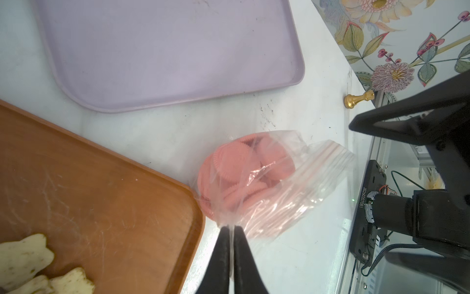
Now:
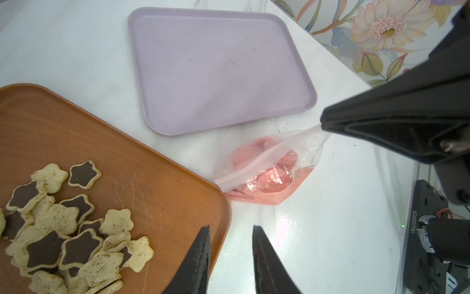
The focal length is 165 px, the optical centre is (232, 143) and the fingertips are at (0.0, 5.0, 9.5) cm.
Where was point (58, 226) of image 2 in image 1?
out of view
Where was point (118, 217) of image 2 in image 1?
[19, 253]
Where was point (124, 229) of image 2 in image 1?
[35, 268]
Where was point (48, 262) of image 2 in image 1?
out of view
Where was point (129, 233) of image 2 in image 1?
[42, 277]
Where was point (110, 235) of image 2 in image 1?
[5, 286]
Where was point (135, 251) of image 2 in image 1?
[60, 292]
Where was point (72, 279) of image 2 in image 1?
out of view
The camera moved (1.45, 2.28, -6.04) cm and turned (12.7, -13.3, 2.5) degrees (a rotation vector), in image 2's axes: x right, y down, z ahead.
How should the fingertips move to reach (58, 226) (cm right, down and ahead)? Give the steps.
Match in image 1: out of view, so can't triangulate
Estimated depth ≈ 15.8 cm
Right of the camera ≈ -16.7 cm
Down from the camera ≈ 7.5 cm
Offset = (right, down, depth) - fingertips = (-16.7, 7.5, 15.8) - (0.0, 5.0, 9.5) = (-16.7, 2.5, 6.3) cm
Between the fingers? no
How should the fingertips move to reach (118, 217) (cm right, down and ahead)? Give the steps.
Match in image 1: (19, 253)
Lens distortion: small
Corrected for the turn = (19, 253) rotated by (-12.7, 13.3, -2.5) degrees = (79, 287)
Parallax in y = 287 - 217 = 70 px
Pixels from centre = 287 - 143 = 144 px
Depth = (focal length · move down - pixels from centre · move ahead) / parallax = (165 · 2.28 - 144 · (-6.04)) / 70 = (376.2 - (-869.76)) / 70 = 1245.96 / 70 = 17.8 cm
Right of the camera ≈ -12.3 cm
Down from the camera ≈ 7.5 cm
Offset = (right, down, depth) - fingertips = (-12.3, 7.5, 17.8) - (0.0, 5.0, 9.5) = (-12.3, 2.5, 8.3) cm
Between the fingers? no
